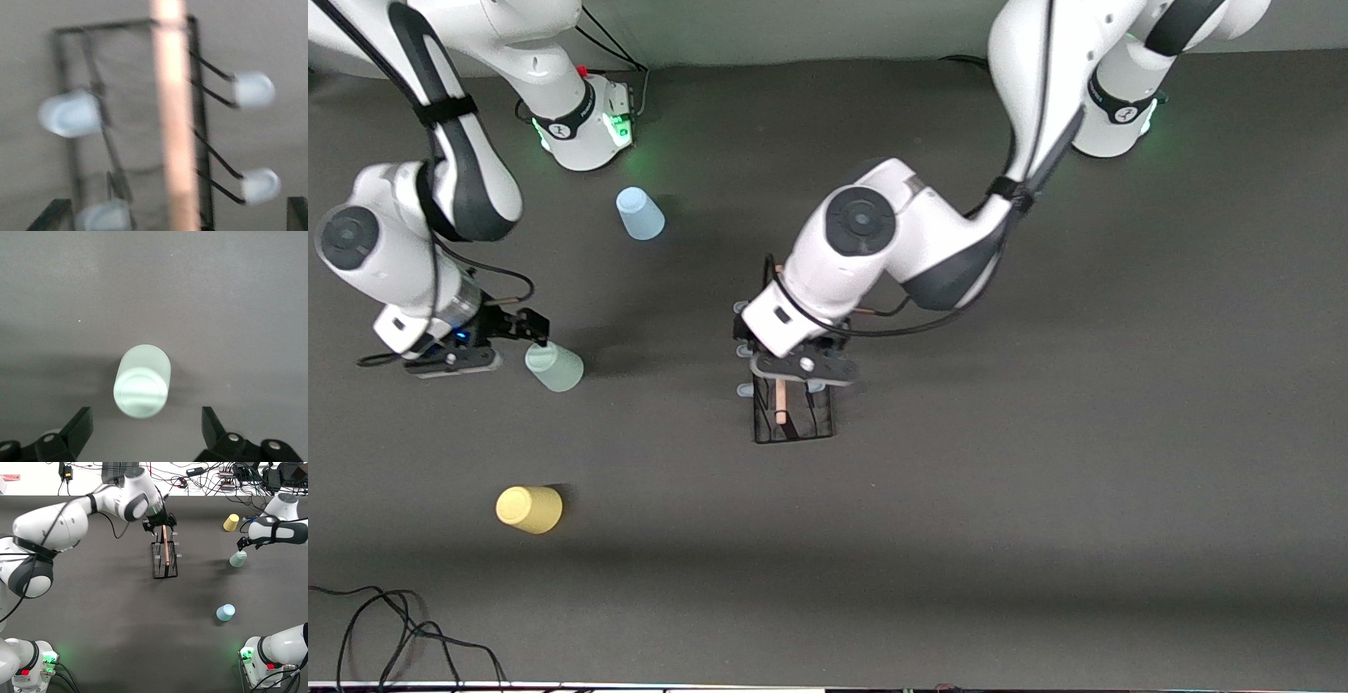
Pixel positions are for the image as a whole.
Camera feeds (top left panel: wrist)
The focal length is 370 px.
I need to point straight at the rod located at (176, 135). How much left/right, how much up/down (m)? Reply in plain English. Slide 0.007 meters left and 0.024 meters up.
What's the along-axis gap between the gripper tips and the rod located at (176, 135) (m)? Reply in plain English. About 0.069 meters, forward only.
